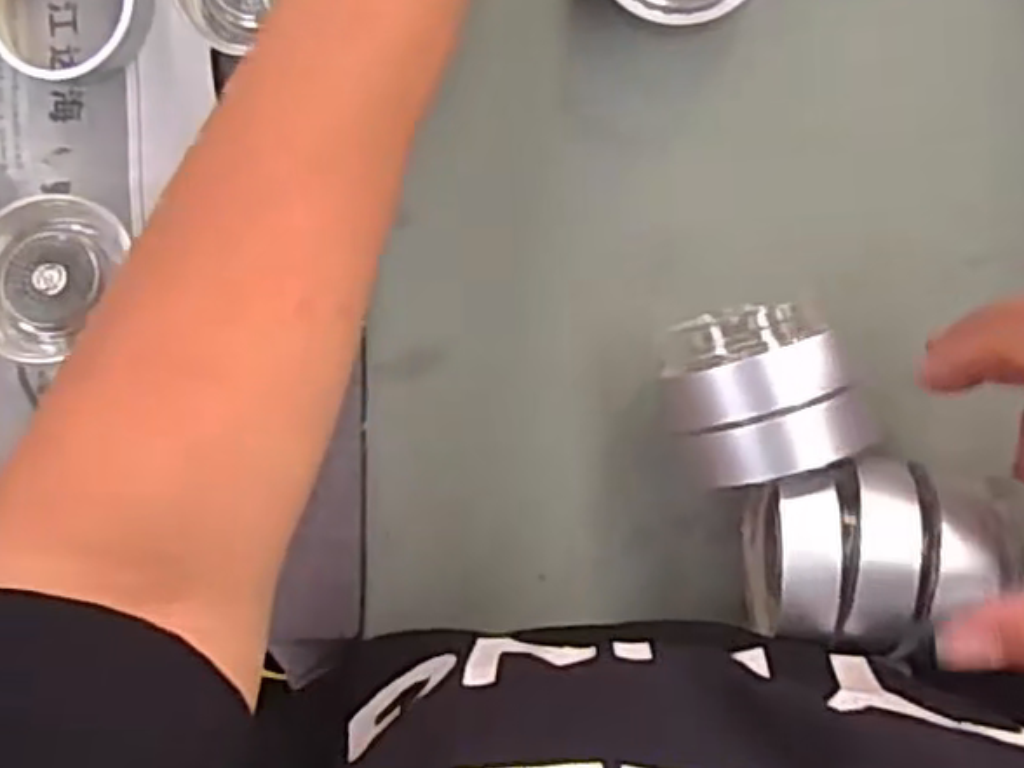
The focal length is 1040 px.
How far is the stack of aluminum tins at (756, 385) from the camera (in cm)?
36.8
